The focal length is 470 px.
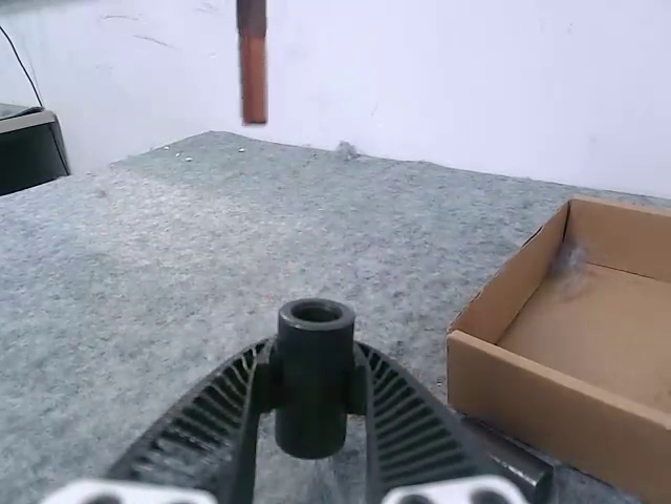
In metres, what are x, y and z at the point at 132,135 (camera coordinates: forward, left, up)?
(0.840, 0.379, 0.206)

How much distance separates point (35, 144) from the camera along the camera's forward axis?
105.7cm

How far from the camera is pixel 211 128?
69.6 cm

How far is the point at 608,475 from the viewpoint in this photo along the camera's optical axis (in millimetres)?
166

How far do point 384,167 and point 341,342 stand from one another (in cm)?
40.6

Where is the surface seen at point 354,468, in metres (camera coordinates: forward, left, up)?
(0.185, -0.003, -0.084)

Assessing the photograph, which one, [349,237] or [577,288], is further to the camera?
[349,237]

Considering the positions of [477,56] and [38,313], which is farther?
[477,56]

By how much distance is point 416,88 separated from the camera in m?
0.474

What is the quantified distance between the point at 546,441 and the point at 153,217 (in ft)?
1.217

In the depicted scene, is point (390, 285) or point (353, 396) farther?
point (390, 285)

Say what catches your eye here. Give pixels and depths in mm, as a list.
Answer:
- black sleeve (312,378): 111 mm

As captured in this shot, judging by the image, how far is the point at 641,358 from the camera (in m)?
0.223

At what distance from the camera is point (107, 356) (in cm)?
25.9

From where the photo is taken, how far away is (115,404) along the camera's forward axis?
22.6 centimetres

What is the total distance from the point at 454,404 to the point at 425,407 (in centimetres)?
12.0

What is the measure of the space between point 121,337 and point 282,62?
1.325 ft

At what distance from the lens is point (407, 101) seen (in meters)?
0.486
